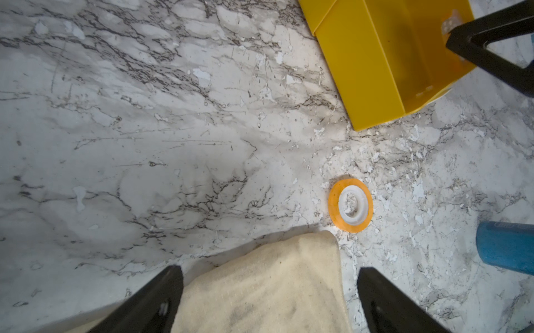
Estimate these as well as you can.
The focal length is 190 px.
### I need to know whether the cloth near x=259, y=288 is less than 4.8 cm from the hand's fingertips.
No

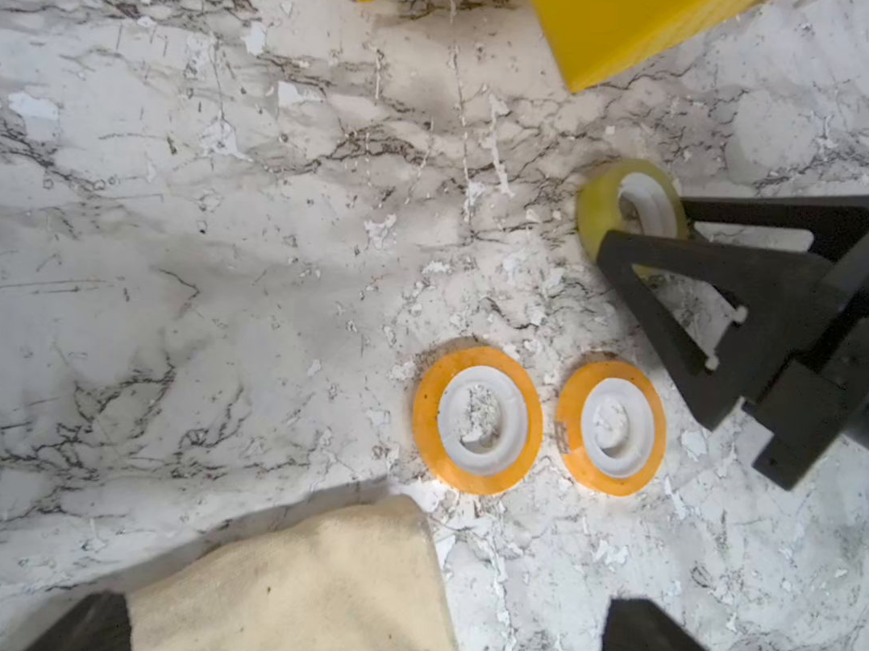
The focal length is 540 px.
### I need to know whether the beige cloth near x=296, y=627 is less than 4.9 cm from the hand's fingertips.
No

